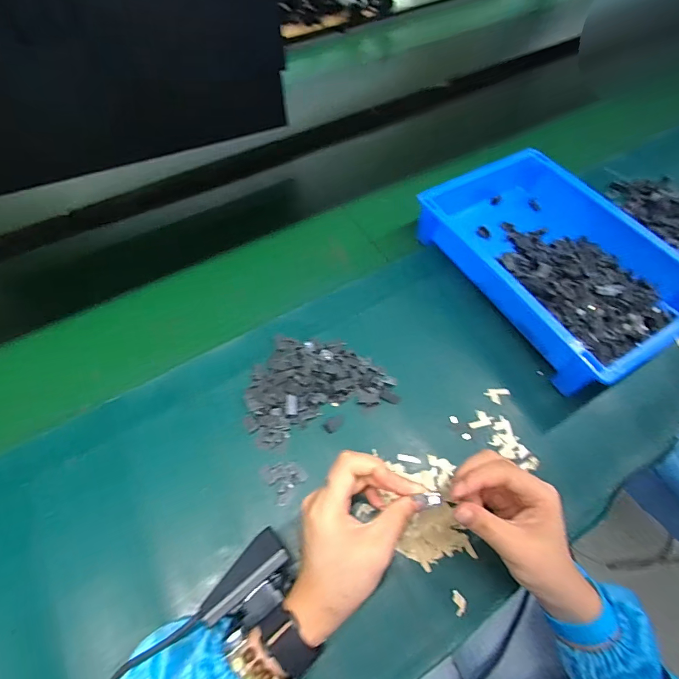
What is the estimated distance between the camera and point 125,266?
600 mm

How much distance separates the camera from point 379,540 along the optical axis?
30.0cm

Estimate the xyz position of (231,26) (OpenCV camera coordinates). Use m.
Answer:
(-0.152, -0.439, 0.525)

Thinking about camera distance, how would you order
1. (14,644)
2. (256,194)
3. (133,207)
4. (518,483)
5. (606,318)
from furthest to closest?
1. (133,207)
2. (256,194)
3. (606,318)
4. (14,644)
5. (518,483)

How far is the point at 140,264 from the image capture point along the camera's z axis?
603 millimetres

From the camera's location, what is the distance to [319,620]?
0.287 metres

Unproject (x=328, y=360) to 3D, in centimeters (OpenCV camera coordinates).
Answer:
(-1.2, 2.3, 44.1)

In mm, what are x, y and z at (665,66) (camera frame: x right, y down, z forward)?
(653, -548, 744)

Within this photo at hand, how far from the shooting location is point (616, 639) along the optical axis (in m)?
0.314

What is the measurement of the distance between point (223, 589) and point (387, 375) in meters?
0.245

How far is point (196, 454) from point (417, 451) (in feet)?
0.736

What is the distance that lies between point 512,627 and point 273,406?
1.069ft

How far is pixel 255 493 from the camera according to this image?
0.384m

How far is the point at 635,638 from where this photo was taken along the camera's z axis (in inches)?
12.10

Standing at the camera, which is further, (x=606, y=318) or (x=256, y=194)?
(x=256, y=194)

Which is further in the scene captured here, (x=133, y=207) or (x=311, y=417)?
(x=133, y=207)

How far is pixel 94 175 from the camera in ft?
2.046

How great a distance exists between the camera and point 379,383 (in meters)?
0.429

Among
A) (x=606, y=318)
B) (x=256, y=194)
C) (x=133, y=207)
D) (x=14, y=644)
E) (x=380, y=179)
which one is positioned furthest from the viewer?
(x=380, y=179)

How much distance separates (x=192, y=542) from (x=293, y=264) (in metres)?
0.341

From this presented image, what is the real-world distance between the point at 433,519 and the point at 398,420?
0.098 metres

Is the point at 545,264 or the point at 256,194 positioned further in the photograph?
the point at 256,194

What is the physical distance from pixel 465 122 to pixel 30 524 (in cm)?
85.8
